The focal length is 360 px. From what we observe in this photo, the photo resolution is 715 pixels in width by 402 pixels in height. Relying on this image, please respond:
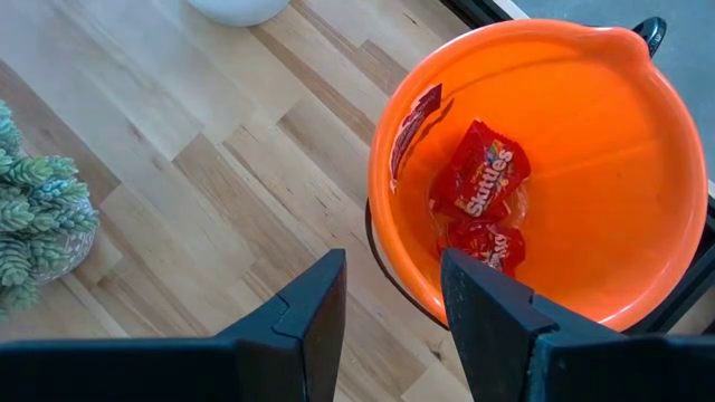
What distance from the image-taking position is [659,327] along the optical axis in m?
0.291

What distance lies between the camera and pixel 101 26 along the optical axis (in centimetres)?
33.4

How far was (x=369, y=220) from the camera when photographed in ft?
1.032

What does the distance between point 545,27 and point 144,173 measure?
0.330 meters

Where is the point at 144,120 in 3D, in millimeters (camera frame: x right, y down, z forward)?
(-201, -74, 327)

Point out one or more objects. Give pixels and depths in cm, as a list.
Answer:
- orange bucket (537, 156): 28.4 cm

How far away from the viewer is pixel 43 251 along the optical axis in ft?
0.786

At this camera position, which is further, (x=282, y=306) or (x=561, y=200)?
(x=561, y=200)

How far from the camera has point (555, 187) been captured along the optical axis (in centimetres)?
27.7

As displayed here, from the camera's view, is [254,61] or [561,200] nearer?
[561,200]

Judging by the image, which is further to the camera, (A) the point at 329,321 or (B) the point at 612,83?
(B) the point at 612,83

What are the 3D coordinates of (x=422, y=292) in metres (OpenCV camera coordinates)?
(0.028, 0.045, 0.177)

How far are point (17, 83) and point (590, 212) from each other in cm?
49.5

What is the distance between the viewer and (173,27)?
33.2 cm

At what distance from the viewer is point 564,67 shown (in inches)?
7.90

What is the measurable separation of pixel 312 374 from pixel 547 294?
0.194 metres

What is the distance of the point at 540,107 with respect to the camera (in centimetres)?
24.0

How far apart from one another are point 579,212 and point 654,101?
3.44 inches
